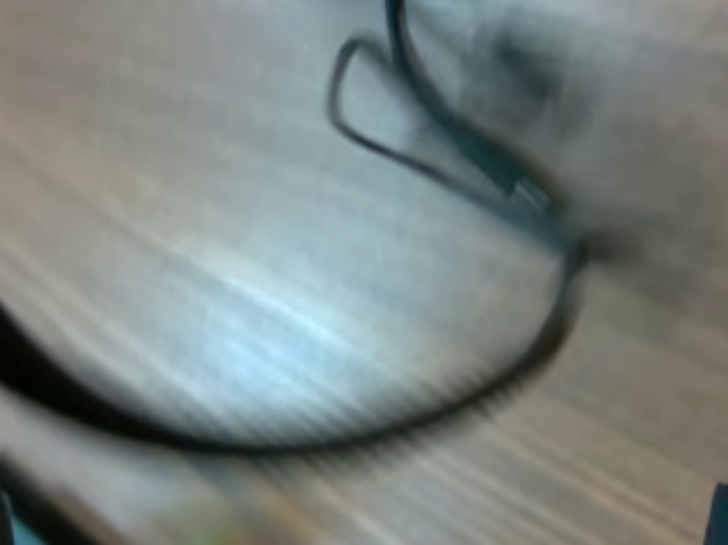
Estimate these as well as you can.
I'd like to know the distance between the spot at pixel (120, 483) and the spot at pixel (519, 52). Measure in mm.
323 millimetres.
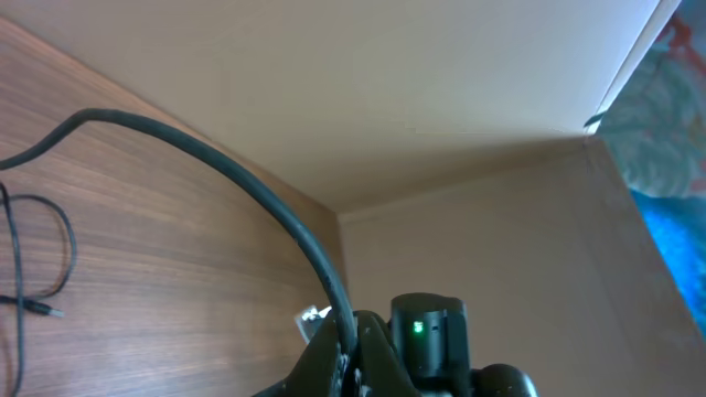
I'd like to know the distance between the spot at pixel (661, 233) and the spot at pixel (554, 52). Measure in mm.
2059 millimetres.
